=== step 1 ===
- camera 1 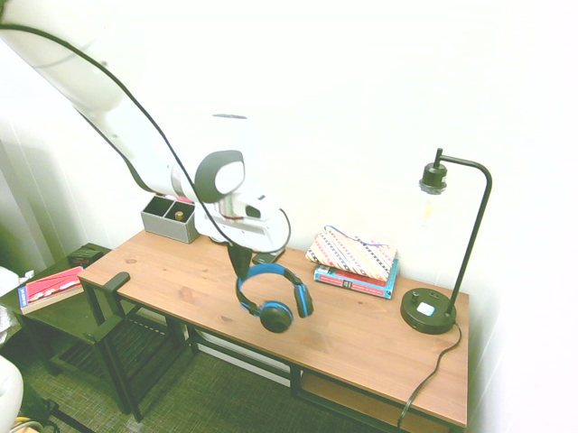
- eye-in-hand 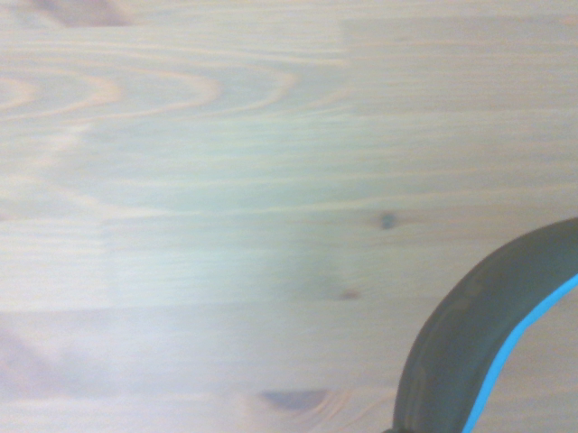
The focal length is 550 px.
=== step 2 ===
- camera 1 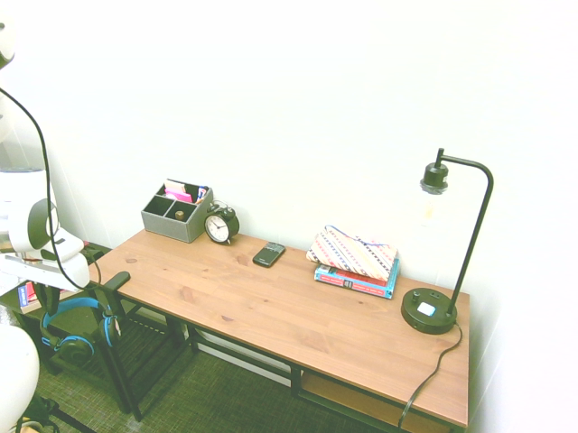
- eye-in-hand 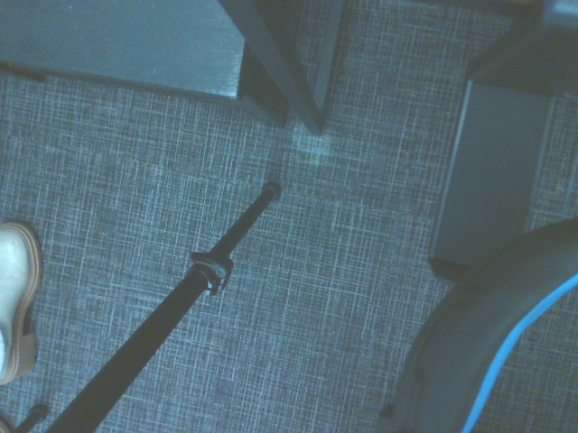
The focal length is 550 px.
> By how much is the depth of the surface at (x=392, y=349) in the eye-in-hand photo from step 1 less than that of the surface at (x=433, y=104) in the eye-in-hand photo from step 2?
24.7 inches
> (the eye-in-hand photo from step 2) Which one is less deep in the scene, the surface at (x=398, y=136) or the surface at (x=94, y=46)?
the surface at (x=94, y=46)
